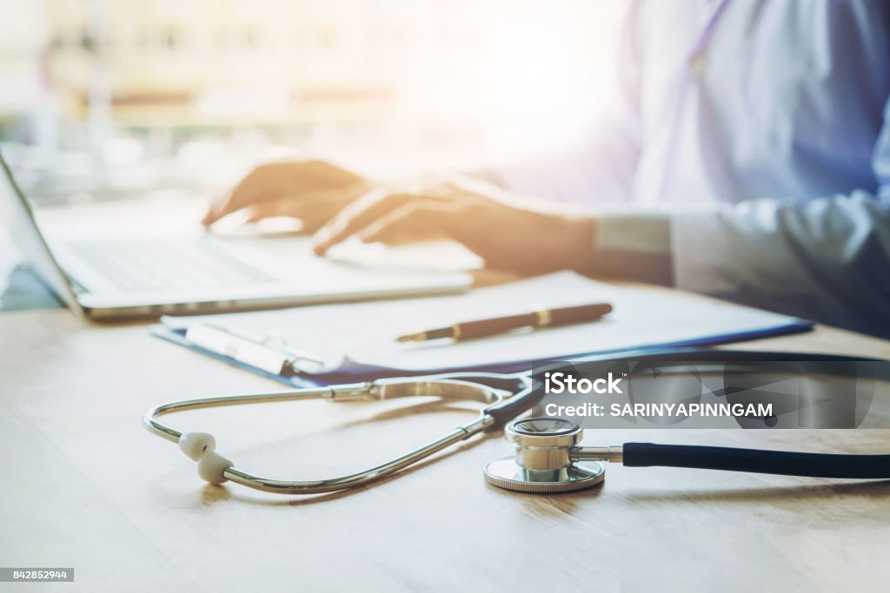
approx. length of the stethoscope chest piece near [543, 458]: 4.5 centimeters
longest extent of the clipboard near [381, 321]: 35.9 centimeters
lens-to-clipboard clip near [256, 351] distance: 71.9 centimeters
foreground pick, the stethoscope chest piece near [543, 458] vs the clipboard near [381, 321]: The stethoscope chest piece
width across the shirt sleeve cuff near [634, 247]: 5.7 centimeters
